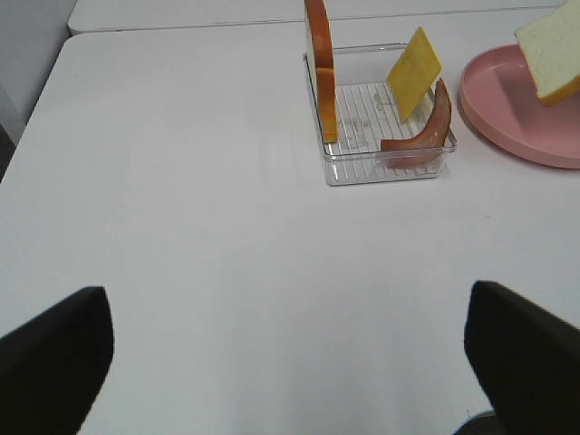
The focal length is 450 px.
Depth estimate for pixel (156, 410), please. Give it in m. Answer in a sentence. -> The distance between the lens and pixel (156, 410) is 0.334m.
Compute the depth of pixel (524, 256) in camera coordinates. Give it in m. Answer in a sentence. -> From the lens, pixel (524, 256) is about 0.416m away.
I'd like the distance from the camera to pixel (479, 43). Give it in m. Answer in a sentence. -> Seen from the camera, pixel (479, 43) lies at a depth of 0.646m.
